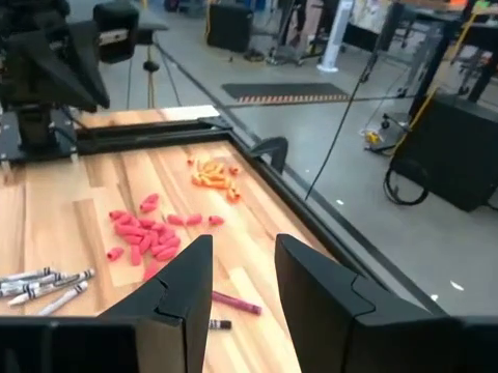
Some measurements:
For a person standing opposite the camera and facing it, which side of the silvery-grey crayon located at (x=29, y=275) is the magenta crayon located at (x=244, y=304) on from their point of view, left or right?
Left.

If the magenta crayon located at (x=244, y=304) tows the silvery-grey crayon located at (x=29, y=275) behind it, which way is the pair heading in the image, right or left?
Right.

